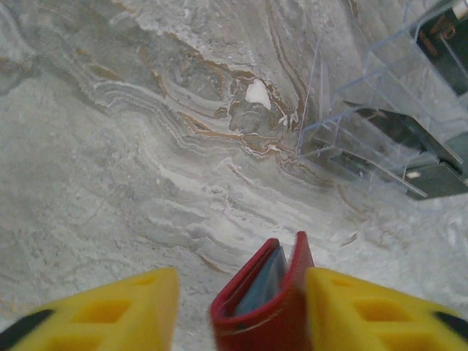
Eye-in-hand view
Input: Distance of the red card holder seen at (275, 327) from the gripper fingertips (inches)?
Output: 0.7 inches
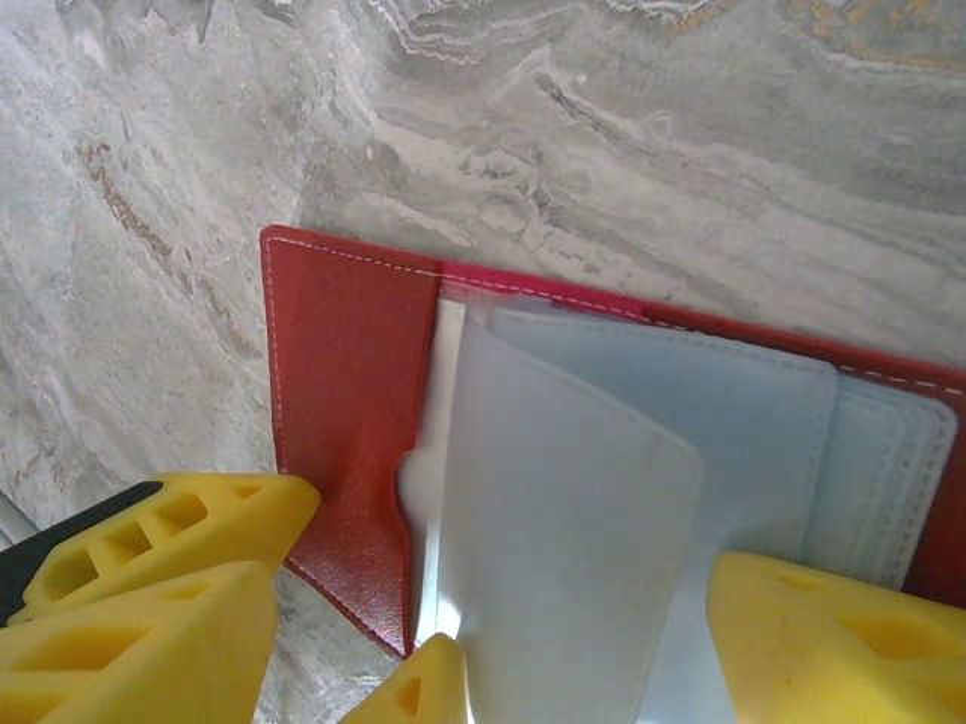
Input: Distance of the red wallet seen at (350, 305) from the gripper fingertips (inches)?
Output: 2.9 inches
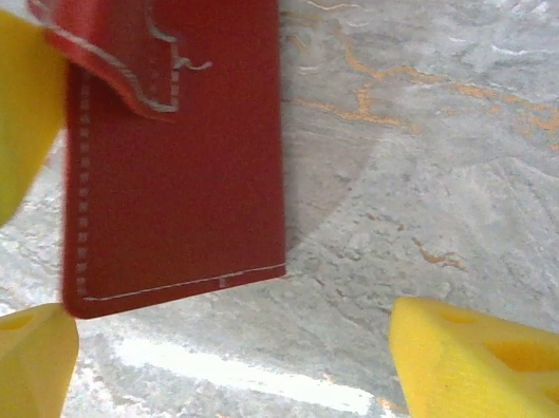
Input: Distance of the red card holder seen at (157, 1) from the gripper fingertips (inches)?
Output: 2.9 inches
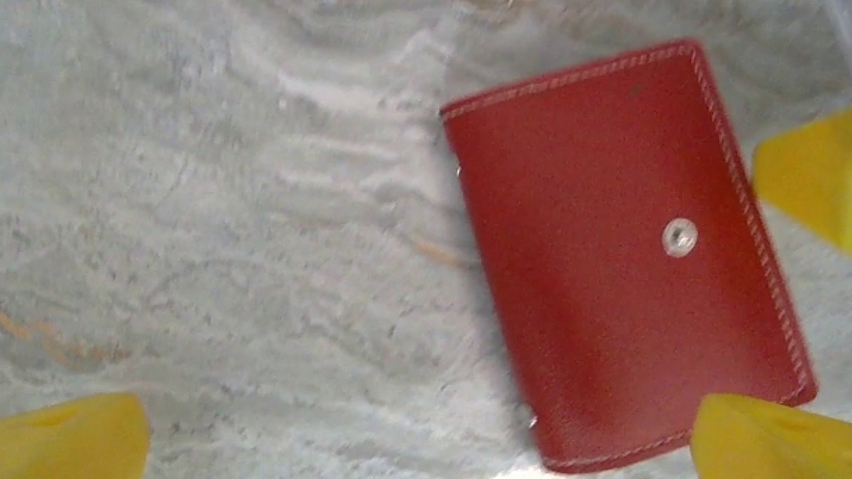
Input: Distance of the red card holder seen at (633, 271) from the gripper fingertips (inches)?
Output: 3.4 inches
